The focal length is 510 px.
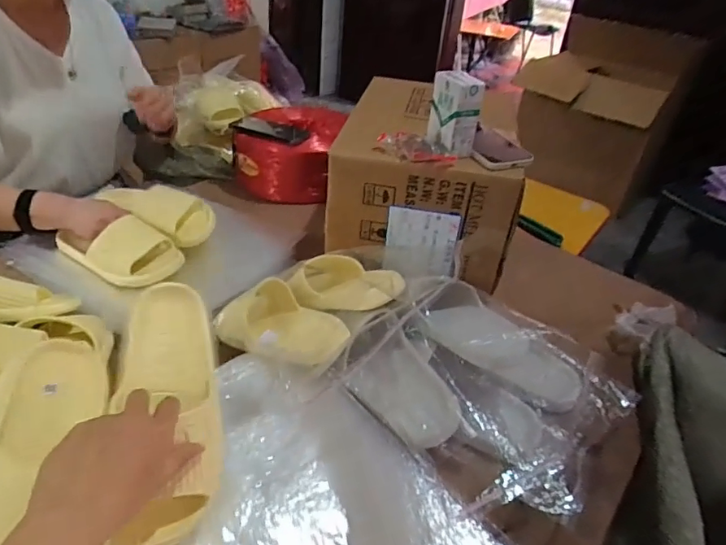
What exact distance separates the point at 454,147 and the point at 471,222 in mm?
110

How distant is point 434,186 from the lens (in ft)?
2.34

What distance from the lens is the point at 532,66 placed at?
87.77 inches

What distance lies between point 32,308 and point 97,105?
0.48m

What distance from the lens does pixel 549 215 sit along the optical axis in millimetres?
1183

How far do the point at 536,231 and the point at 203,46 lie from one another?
156.6 cm

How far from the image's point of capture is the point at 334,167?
2.386 ft

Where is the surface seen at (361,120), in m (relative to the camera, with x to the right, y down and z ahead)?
(-0.003, -0.237, 0.795)

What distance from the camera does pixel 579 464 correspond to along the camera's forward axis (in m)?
0.59

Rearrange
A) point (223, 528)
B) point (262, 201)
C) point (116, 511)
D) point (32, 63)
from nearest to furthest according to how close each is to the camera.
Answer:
1. point (116, 511)
2. point (223, 528)
3. point (32, 63)
4. point (262, 201)

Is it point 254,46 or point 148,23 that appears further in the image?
point 254,46

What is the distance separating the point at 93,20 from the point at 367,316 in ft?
2.67

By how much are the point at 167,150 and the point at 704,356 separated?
1063mm

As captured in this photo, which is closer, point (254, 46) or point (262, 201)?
point (262, 201)

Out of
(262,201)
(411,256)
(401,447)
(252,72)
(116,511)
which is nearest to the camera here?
(116,511)

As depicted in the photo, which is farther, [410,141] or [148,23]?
[148,23]

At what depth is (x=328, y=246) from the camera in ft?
2.64

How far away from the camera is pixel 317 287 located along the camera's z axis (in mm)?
736

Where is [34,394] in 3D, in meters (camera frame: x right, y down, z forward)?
(-0.272, 0.100, 0.421)

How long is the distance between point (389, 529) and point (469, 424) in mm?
144

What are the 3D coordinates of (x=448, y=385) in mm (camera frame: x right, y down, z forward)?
(102, 135, 607)

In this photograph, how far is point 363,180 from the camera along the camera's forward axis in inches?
28.70

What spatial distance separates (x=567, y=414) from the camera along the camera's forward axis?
2.096 ft
